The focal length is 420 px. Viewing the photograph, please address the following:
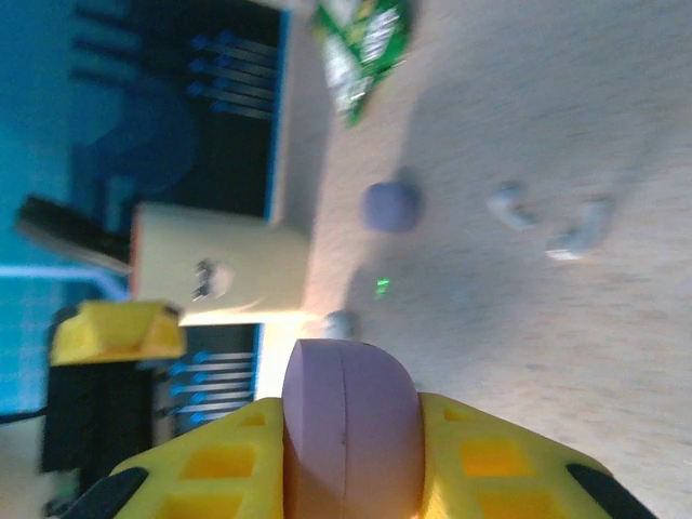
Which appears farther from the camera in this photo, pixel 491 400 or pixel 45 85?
pixel 45 85

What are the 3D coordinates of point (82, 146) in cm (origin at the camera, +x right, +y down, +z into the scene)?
(-39.3, -17.4, 62.2)

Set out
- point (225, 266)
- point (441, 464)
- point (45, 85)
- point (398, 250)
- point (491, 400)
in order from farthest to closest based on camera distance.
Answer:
point (45, 85), point (225, 266), point (398, 250), point (491, 400), point (441, 464)

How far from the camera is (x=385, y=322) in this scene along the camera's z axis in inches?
14.82

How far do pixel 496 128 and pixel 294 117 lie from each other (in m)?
0.41

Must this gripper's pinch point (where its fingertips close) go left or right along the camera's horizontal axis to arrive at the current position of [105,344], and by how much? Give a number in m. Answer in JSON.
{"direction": "left", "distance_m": 0.097}

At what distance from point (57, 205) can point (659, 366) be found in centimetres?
55.4

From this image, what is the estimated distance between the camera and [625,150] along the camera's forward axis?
0.20 m

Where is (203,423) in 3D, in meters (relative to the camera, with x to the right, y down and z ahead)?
(-0.254, 0.282, 0.744)

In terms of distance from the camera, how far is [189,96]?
2.233 ft

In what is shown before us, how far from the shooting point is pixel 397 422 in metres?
0.08

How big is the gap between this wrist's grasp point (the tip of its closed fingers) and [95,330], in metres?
0.13

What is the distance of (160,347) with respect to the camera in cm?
17.6

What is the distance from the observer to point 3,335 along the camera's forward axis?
0.60 m

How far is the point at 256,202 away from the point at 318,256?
0.28 meters

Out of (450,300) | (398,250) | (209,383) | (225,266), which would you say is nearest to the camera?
(450,300)

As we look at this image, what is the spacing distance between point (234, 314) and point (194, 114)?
36.7cm

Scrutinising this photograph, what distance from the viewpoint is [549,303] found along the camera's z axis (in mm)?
231

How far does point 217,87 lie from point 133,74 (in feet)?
0.41

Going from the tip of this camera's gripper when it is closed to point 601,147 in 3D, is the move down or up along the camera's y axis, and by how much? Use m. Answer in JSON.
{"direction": "up", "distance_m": 0.093}

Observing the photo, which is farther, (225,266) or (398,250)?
(225,266)

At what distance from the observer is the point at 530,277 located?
0.799 feet

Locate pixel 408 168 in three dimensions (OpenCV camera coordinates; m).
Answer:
(0.051, -0.081, 0.359)

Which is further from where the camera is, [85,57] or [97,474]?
[85,57]

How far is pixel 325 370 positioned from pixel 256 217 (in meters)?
0.69

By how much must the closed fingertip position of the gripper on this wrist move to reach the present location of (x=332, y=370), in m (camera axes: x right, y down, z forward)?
(-0.004, -0.014, -0.010)

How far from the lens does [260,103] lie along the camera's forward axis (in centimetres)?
73.1
